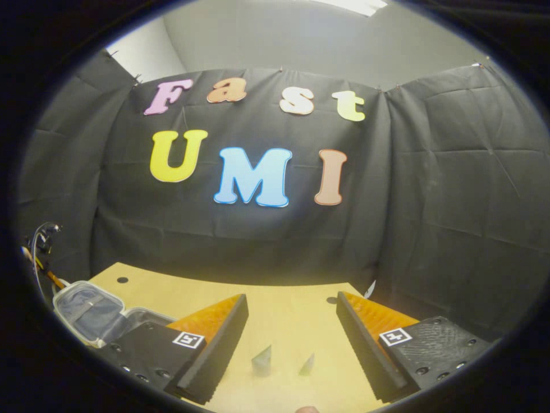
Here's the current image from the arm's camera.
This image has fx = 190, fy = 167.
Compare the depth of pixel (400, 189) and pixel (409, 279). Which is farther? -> Between pixel (400, 189) and pixel (409, 279), the more distant from the lens is pixel (400, 189).
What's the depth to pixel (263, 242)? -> From the look of it, pixel (263, 242) is 78.4 centimetres from the camera.
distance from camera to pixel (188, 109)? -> The camera's distance to pixel (188, 109) comes out to 73.9 centimetres.
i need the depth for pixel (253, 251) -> Pixel (253, 251) lies at roughly 78.2 centimetres from the camera.
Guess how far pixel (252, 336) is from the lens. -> The range from the camera to pixel (252, 336) is 36.8 centimetres.
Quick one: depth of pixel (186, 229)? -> Pixel (186, 229) appears at a camera distance of 75.8 centimetres.
